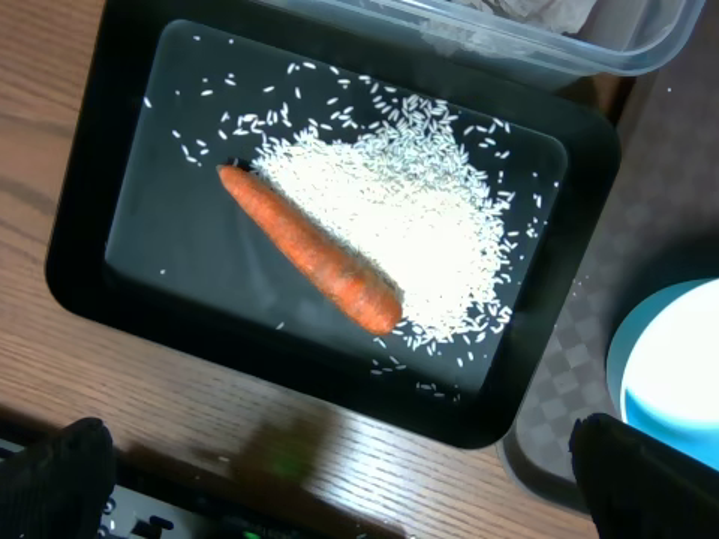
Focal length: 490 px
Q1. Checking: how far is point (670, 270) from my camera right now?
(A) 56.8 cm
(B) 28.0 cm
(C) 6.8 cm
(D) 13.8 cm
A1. B

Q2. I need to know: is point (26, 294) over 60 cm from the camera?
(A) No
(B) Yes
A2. A

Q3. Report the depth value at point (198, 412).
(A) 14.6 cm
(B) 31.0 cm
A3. B

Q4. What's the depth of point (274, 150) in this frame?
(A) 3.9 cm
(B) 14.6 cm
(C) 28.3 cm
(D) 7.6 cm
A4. C

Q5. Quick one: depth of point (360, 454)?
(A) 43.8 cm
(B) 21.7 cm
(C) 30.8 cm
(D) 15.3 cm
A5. C

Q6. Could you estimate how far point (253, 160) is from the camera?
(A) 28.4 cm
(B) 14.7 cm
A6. A

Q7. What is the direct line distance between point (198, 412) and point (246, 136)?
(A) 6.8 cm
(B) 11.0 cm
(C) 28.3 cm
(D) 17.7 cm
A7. D

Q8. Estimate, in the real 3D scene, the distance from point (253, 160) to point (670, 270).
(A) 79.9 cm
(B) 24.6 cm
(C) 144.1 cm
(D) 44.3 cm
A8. B

